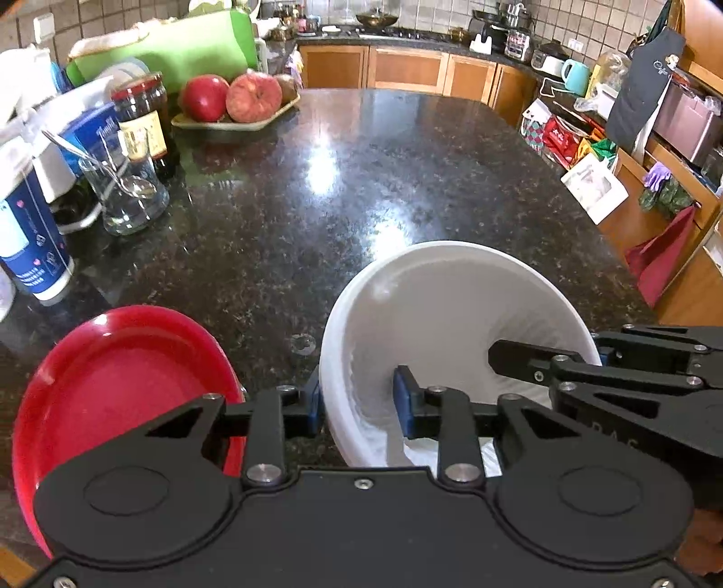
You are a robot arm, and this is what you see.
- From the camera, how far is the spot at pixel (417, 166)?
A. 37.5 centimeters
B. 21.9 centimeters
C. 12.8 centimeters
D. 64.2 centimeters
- A. 37.5 centimeters
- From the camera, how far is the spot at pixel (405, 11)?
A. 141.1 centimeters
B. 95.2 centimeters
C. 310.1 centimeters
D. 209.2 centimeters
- D. 209.2 centimeters
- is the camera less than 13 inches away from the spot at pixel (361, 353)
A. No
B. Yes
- B. Yes
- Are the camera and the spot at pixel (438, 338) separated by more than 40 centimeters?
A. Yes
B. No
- B. No
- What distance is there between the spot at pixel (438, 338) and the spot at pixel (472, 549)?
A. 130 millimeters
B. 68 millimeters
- A. 130 millimeters
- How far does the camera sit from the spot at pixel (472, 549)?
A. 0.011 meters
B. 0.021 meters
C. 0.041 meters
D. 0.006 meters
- C. 0.041 meters
